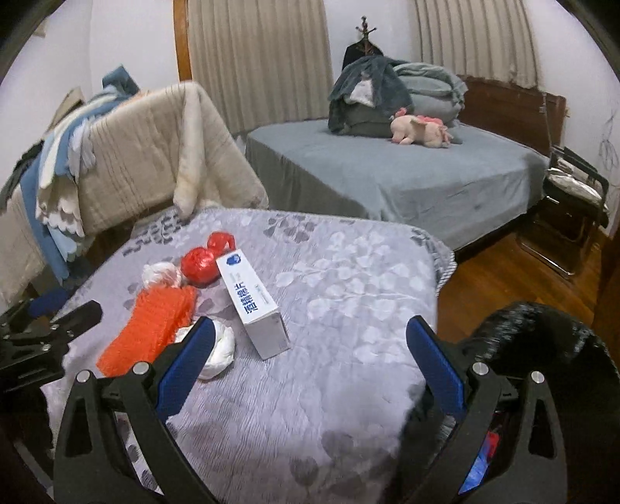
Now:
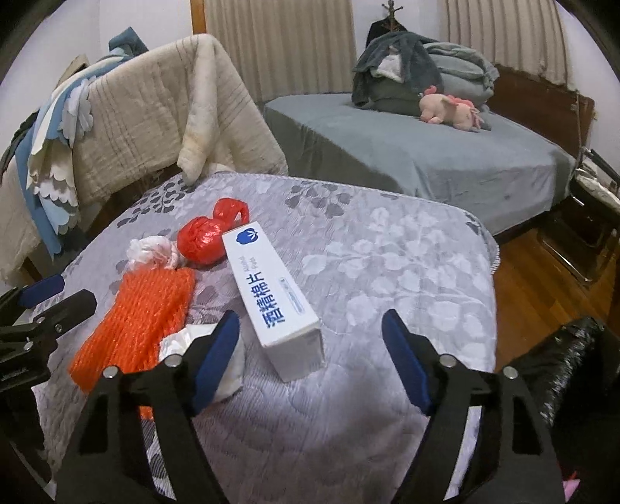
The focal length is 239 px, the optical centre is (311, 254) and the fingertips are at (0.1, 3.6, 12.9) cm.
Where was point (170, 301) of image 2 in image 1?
[179, 309]
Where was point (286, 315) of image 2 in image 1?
[258, 306]
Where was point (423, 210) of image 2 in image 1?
[374, 231]
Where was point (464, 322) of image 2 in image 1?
[398, 313]
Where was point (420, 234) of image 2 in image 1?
[370, 250]
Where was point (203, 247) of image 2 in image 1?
[201, 270]
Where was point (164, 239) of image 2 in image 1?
[171, 264]
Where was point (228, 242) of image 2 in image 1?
[220, 265]
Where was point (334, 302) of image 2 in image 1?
[299, 304]
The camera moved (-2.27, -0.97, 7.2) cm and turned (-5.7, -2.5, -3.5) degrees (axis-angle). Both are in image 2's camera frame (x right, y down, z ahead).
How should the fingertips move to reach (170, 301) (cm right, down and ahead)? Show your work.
In image 1: (179, 309)
Lens distortion: too large to triangulate
Estimated depth ≈ 16.2 cm
Right of the camera ≈ -11.1 cm
Down from the camera ≈ 3.7 cm
From the fingertips = (right, down, depth) − fingertips = (-11.1, 3.7, 16.2) − (0.1, 3.6, 12.9) = (-11.2, 0.1, 3.3) cm
If I closed now, would that point be between the fingertips? no
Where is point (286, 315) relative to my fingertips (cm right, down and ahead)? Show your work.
In image 1: (258, 306)
Lens distortion: small
With the camera's turn undone = (258, 306) rotated by (5.7, 2.5, 3.5) degrees = (267, 278)
Shift in y = 278 − 315 = -37 px
Pixels from centre = 278 − 254 = 24 px
Depth = (focal length × move down − pixels from centre × move ahead) / shift = (239 × (-0.97) − 24 × 7.2) / (-37) = (-231.83 − 172.8) / (-37) = -404.63 / (-37) = 10.9 cm
Right of the camera = (x − centre x) × depth / focal length = (286 − 311) × 10.9 / 239 = -1.1 cm
Down from the camera = (y − centre y) × depth / focal length = (315 − 254) × 10.9 / 239 = 2.8 cm
From the fingertips = (right, down, depth) − fingertips = (-1.1, 2.8, 10.9) − (0.1, 3.6, 12.9) = (-1.2, -0.8, -2.0) cm
If I closed now, would that point be between the fingertips? maybe
